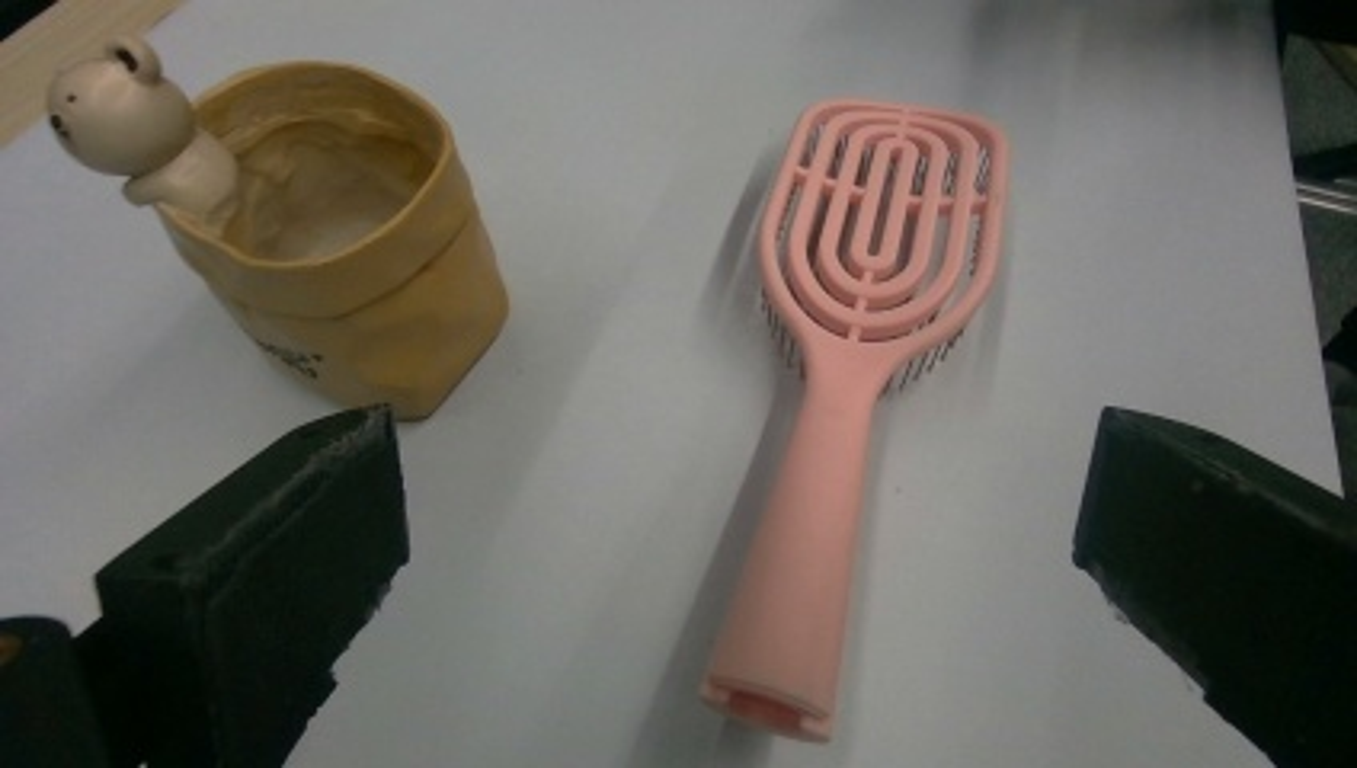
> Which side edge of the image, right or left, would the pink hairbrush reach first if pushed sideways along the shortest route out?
right
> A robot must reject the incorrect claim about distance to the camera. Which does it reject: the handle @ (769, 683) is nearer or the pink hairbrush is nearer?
the pink hairbrush is nearer
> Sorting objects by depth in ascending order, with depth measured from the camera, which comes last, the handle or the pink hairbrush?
the pink hairbrush
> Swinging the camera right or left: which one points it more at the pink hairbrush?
right
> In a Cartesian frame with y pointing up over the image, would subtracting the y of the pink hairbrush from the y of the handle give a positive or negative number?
negative
